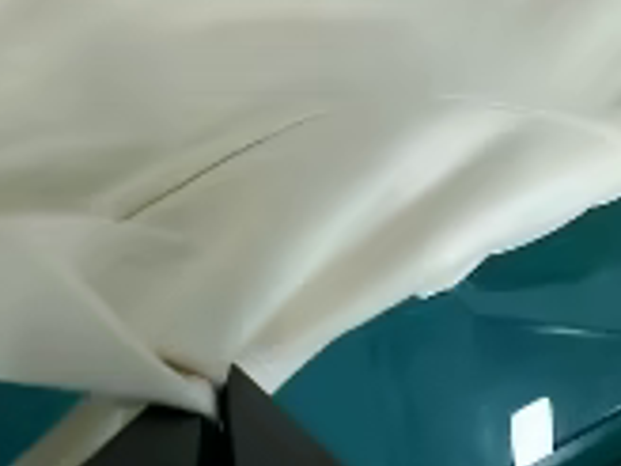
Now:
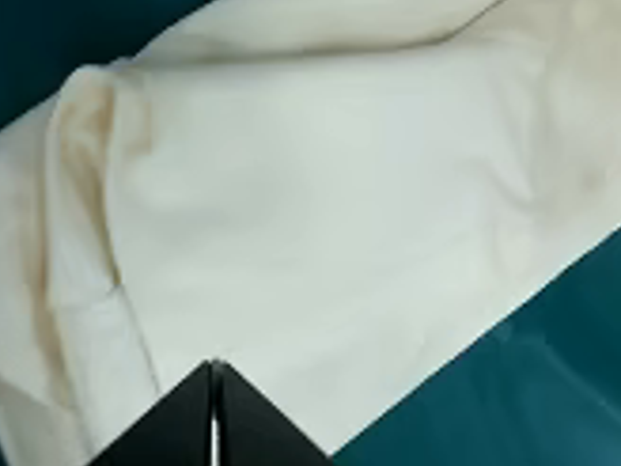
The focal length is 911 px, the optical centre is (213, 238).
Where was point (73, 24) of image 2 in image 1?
out of view
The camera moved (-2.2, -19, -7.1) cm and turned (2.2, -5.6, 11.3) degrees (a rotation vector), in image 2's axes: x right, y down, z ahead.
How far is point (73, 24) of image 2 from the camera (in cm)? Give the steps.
In image 1: out of view, so can't triangulate
Estimated depth ≈ 31.4 cm
